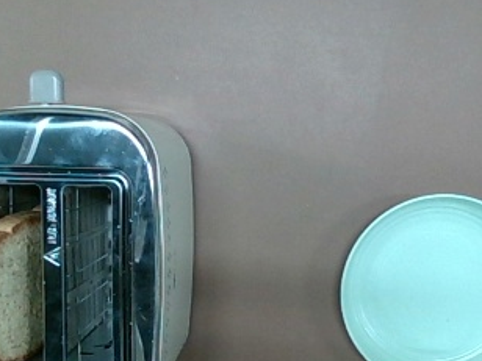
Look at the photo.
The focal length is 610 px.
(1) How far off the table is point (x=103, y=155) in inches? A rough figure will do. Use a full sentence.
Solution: Measured up from the table, point (x=103, y=155) is at 7 inches.
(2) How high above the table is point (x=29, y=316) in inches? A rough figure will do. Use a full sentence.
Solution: Relative to the table, the height of point (x=29, y=316) is 7 inches.
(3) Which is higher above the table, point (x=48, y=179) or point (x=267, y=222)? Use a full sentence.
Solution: Of point (x=48, y=179) and point (x=267, y=222), point (x=48, y=179) is higher.
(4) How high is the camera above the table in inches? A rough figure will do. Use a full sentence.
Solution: The camera is 24 inches above the table.
